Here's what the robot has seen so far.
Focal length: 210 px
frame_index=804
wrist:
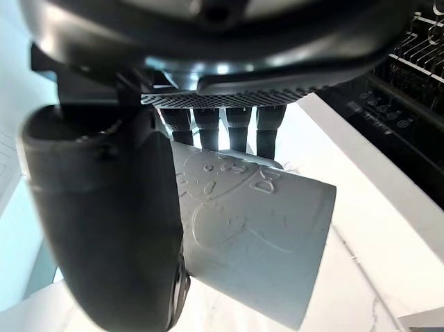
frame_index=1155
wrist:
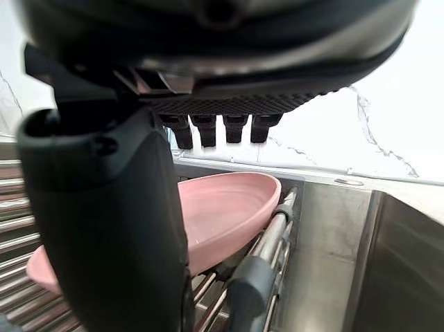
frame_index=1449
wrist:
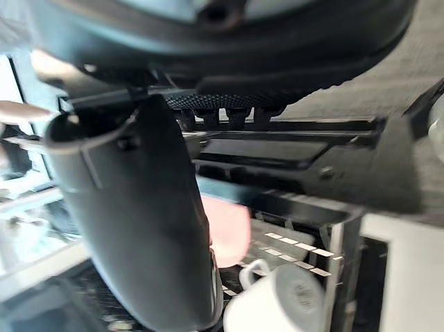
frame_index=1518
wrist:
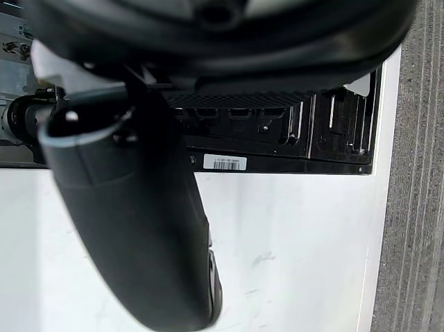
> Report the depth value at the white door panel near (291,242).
299 mm
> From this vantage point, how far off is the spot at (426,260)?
452 mm
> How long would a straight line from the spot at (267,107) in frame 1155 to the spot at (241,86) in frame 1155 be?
18 mm
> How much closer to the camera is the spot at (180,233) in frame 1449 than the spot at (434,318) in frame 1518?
369 mm
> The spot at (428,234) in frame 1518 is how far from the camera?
450 mm
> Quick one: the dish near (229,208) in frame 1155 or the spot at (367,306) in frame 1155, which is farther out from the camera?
The dish near (229,208) in frame 1155
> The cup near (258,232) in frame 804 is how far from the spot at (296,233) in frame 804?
15 mm
